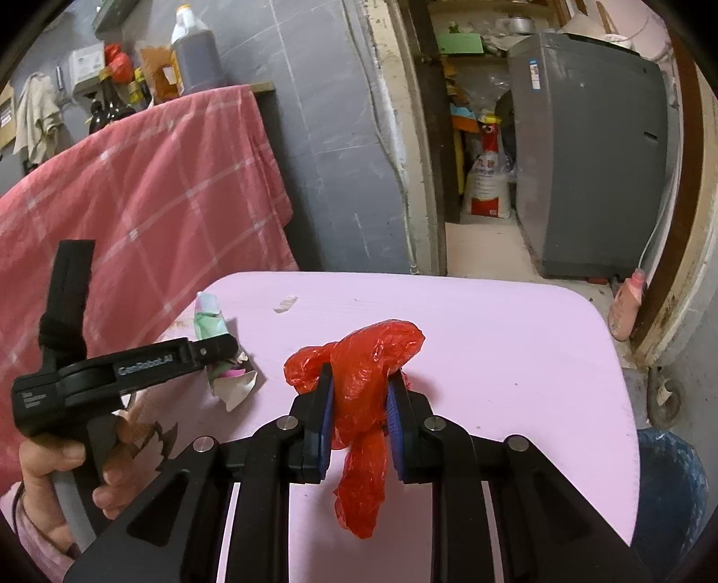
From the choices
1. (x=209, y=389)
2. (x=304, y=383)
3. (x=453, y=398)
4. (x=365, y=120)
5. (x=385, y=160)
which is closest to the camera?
(x=304, y=383)

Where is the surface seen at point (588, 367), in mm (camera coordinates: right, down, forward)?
(155, 46, 131)

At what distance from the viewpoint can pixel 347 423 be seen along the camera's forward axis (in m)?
0.095

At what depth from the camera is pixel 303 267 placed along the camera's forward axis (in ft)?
2.270

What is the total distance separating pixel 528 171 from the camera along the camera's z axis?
2.669ft

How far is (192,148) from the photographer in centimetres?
27.7

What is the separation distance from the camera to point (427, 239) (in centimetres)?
53.2

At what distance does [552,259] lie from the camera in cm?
76.5

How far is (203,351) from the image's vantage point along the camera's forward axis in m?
0.177

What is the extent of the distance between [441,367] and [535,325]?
80 mm

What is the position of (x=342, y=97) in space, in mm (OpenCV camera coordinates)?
(-23, -344, 380)

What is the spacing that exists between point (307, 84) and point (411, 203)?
300 mm

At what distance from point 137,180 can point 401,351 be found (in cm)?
33.0

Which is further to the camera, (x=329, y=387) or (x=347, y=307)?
(x=347, y=307)

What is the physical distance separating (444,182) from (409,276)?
107.4cm

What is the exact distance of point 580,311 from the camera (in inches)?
6.52

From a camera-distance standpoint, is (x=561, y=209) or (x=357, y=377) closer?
(x=357, y=377)

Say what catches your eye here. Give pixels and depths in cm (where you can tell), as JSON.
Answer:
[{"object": "grey wall", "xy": [331, 135], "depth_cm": 43.6}, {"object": "big dark bottle", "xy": [194, 54]}, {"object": "grey cabinet", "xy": [588, 151]}, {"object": "red checked blanket", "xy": [147, 196], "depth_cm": 23.7}, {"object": "pink cloth", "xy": [172, 194], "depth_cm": 26.9}]
